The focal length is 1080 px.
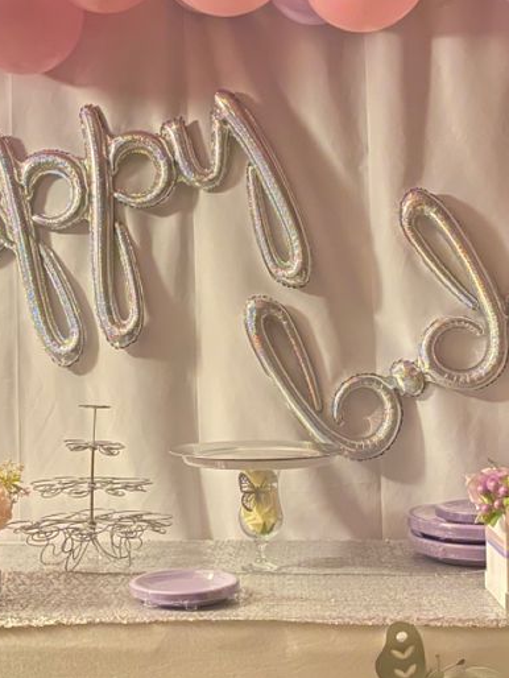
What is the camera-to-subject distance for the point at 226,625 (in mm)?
1780

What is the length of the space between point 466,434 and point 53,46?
1.14 m

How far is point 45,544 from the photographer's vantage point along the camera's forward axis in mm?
2130

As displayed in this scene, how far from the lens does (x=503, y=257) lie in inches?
88.3

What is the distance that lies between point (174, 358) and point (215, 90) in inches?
22.4

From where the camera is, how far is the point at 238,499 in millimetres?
2272

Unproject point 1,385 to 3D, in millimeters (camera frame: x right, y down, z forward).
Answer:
(-540, 100, 2290)

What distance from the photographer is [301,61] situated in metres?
2.26

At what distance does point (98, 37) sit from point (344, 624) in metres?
1.30

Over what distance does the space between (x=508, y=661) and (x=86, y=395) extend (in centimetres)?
102

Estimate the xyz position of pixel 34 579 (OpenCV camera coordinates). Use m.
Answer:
(-0.41, 0.45, 2.00)

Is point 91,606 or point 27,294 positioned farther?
point 27,294

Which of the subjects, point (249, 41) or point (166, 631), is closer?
point (166, 631)

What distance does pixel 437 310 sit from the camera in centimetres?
225

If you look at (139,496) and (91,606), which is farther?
(139,496)

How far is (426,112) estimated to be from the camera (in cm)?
226

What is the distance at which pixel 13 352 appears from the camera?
2.29 meters

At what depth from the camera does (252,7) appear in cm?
201

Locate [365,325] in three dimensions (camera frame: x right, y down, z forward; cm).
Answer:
(23, -3, 227)

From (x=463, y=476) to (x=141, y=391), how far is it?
0.70m

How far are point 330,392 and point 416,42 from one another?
748 millimetres
